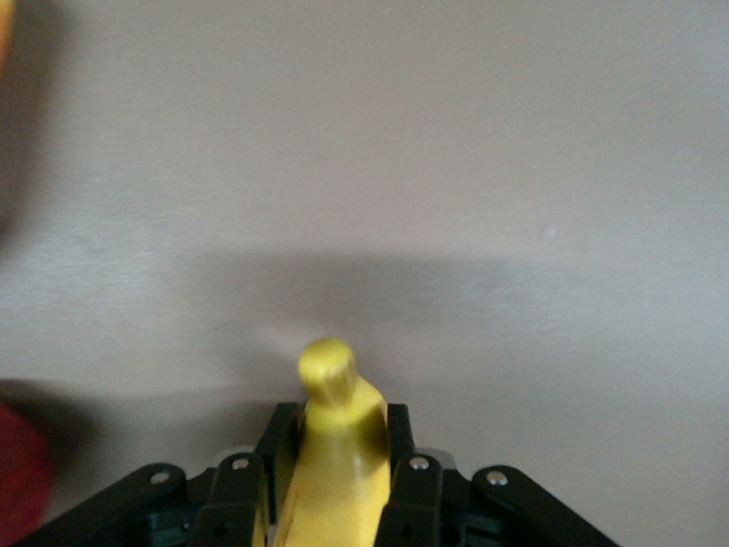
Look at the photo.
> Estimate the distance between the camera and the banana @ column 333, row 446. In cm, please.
Depth: 14.8 cm.
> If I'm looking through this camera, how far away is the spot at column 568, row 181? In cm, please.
It's 21.4 cm away.
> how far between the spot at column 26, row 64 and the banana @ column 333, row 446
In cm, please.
That's roughly 17.6 cm.
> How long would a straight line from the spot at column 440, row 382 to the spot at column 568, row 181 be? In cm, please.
Looks like 11.5 cm.
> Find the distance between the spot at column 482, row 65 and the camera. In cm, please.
Roughly 20.3 cm from the viewpoint.
